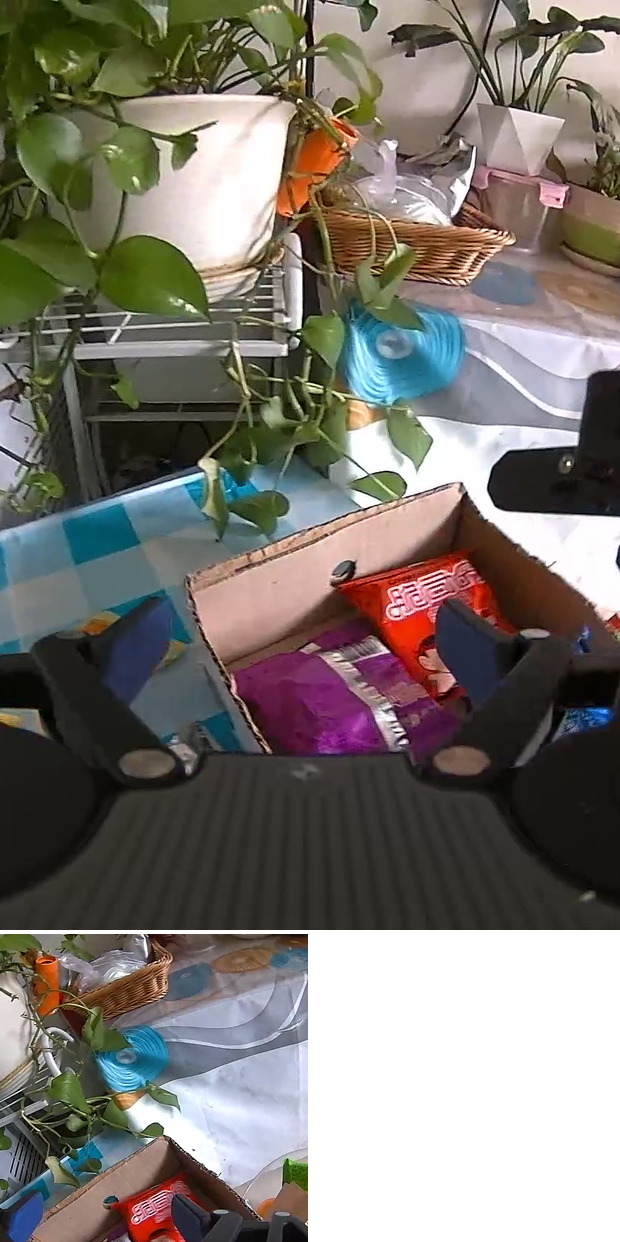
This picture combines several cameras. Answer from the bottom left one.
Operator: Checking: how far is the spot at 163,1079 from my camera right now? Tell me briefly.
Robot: It's about 428 millimetres away.
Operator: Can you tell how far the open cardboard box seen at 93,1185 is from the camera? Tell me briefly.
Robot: 284 millimetres or so.
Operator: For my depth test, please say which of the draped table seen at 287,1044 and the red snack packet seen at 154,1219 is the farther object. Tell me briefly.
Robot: I'd go with the draped table.
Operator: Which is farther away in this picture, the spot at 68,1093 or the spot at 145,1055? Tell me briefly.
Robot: The spot at 145,1055.
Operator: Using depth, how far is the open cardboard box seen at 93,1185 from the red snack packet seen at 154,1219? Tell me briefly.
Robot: Approximately 75 millimetres.
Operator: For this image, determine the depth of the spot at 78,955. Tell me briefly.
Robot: Approximately 389 millimetres.
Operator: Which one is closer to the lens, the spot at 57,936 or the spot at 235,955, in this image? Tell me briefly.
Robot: That's the spot at 235,955.
